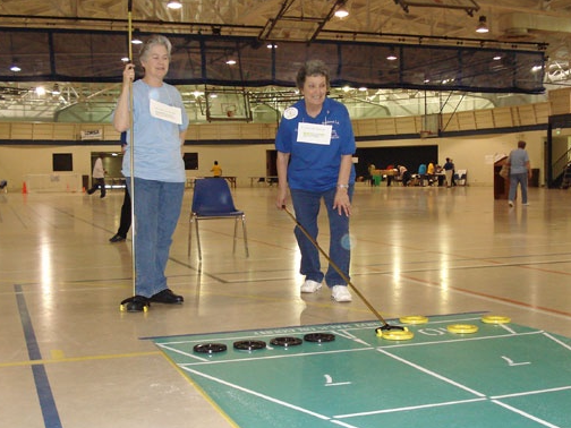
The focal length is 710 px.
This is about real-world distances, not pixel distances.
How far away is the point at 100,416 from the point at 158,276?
235cm

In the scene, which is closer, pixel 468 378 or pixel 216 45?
pixel 468 378

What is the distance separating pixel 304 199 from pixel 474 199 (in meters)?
17.3

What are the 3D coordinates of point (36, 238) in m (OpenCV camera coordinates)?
(-3.61, 0.35, 10.19)

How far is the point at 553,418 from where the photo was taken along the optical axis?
251 cm

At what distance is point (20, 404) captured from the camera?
8.80 feet

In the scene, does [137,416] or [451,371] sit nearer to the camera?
[137,416]

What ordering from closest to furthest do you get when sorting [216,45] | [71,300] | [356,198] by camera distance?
[71,300] < [216,45] < [356,198]

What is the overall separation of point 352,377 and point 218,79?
1615 cm

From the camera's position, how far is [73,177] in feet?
129

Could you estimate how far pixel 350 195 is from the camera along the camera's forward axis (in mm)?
5240

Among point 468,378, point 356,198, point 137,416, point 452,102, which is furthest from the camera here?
point 452,102

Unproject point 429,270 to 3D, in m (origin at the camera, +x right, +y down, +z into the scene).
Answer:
(1.32, 0.51, 6.45)

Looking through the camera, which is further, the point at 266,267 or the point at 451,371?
the point at 266,267

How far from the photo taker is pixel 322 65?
5.06 m

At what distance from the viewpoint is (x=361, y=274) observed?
6.24 m

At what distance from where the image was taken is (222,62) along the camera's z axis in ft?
60.9

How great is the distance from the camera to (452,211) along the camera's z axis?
1564cm

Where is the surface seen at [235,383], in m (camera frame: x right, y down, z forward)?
(-0.21, 0.72, 2.97)

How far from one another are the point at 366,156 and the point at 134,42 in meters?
33.8

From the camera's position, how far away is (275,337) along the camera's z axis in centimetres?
372

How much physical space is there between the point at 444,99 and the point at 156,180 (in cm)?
4056

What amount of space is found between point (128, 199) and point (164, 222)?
164 inches
